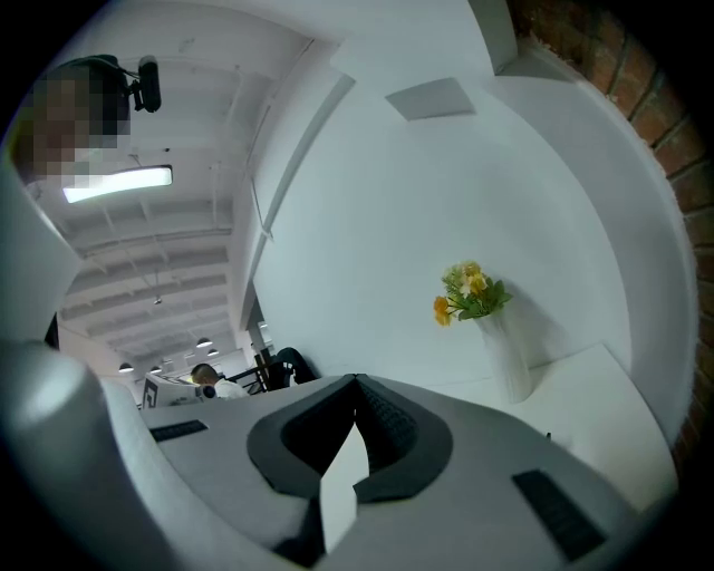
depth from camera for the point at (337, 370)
About 964 mm
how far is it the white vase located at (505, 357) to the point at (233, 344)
About 7192 mm
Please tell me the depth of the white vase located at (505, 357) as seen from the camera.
About 279 mm
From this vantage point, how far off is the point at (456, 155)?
About 366 mm
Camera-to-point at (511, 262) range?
About 334 mm
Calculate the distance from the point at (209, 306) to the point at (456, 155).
About 5916 mm
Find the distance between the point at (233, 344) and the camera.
About 5213 mm
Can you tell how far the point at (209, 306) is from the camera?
About 3968 mm
